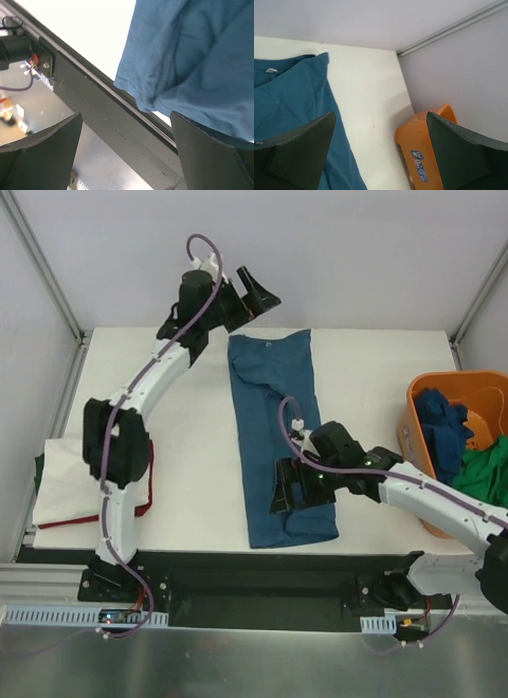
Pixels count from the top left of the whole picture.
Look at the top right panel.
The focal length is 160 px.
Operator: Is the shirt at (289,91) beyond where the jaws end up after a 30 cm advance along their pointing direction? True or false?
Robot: false
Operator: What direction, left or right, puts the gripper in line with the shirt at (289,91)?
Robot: left
